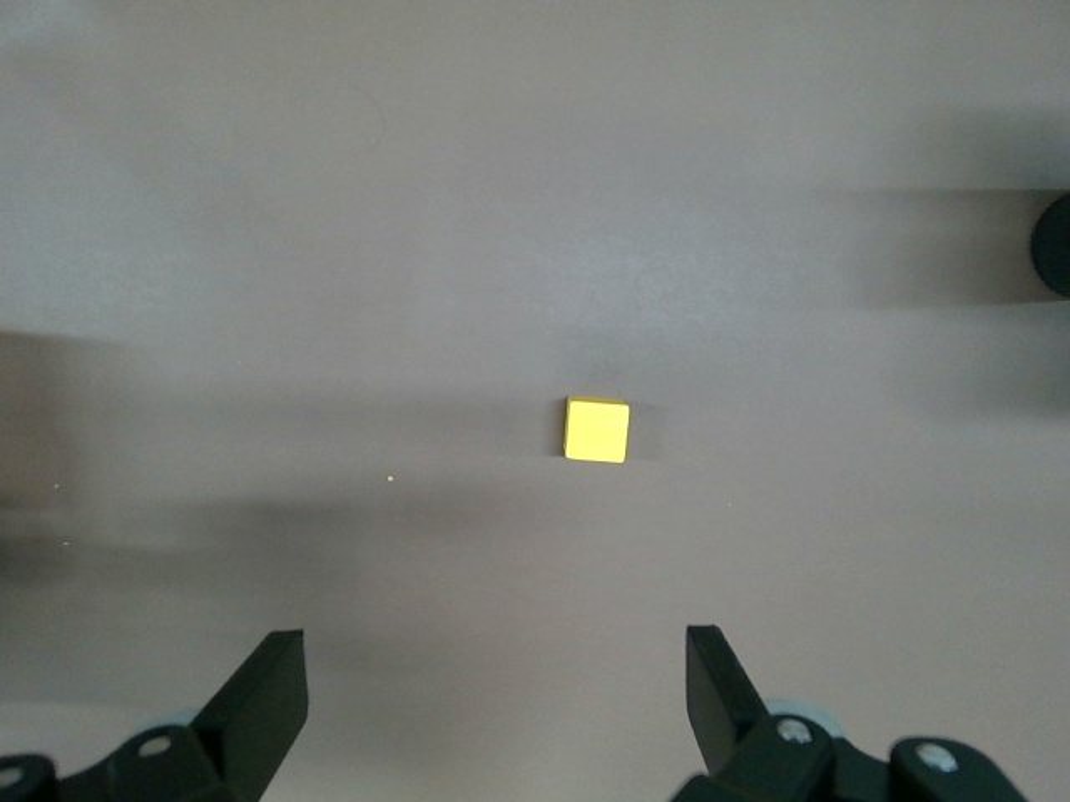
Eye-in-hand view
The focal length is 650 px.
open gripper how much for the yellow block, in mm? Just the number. 51
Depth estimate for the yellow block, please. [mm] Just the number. 535
